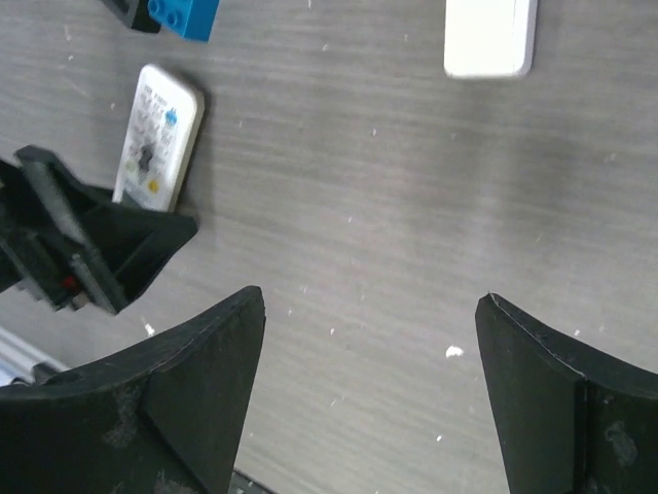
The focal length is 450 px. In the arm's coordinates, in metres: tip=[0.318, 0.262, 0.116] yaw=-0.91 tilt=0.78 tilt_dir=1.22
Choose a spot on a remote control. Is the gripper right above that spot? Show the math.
Remote control: at (169, 102)
Where the gripper would land: (461, 241)
Gap right in the picture ≈ -0.195 m
Gap up in the picture ≈ 0.075 m
Picture right, in the arm's axes = (cos(yaw), sin(yaw)) = (cos(-0.91), sin(-0.91)) = (0.614, -0.790)
Picture up, in the arm's axes = (-sin(yaw), cos(yaw)) = (0.790, 0.614)
Move = gap right * picture right + gap up * picture up = -0.195 * (0.614, -0.790) + 0.075 * (0.790, 0.614) = (-0.060, 0.200) m
Goal = tip + move = (0.318, 0.262) + (-0.060, 0.200) = (0.258, 0.462) m
Length of the move = sqrt((-0.060)^2 + 0.200^2) = 0.209 m
Lined up (within 0.02 m)? 0.209 >= 0.02, so no
